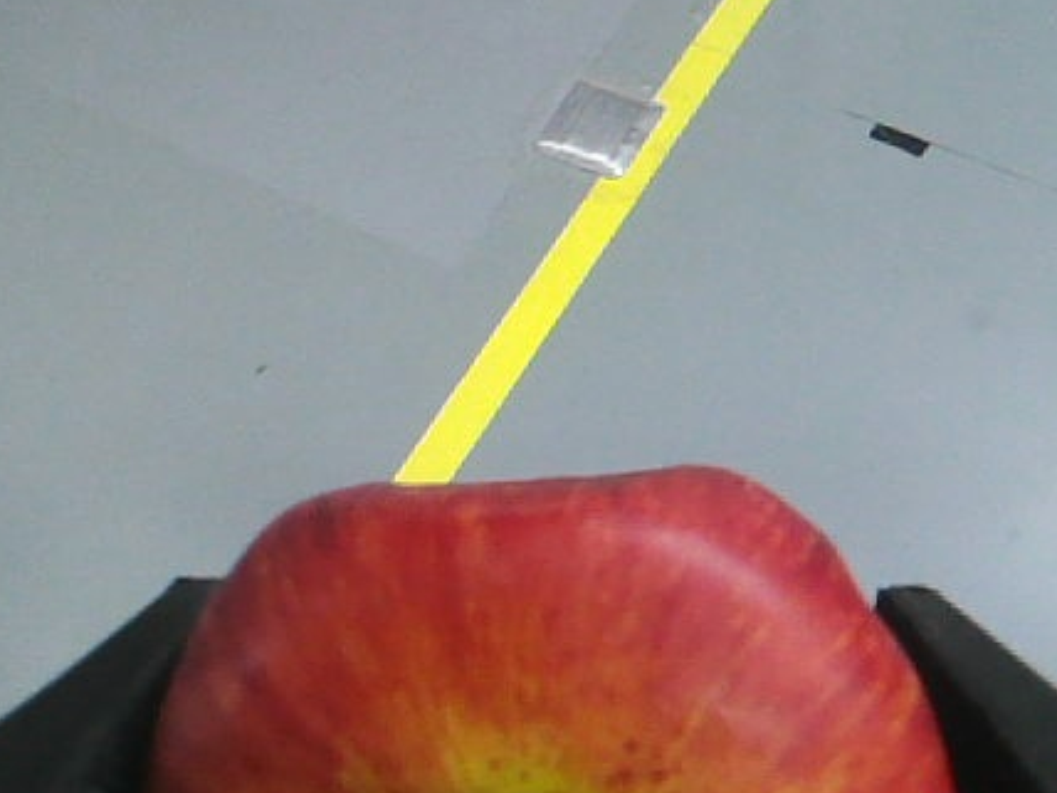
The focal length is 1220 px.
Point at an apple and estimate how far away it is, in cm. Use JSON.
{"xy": [549, 737], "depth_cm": 9.1}
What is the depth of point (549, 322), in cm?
133.3
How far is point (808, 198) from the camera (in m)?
1.358
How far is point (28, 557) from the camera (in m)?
1.287
